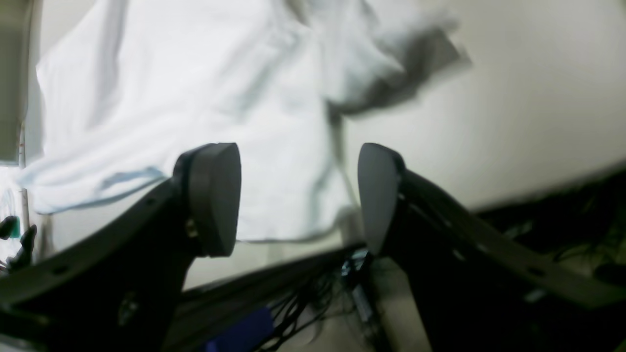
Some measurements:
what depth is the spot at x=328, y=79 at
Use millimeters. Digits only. 198
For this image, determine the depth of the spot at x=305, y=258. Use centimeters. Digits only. 20.9
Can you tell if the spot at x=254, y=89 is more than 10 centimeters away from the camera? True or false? True
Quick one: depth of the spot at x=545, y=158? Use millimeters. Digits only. 140
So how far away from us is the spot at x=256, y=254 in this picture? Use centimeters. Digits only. 23.1
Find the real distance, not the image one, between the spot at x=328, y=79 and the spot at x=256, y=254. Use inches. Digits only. 6.1
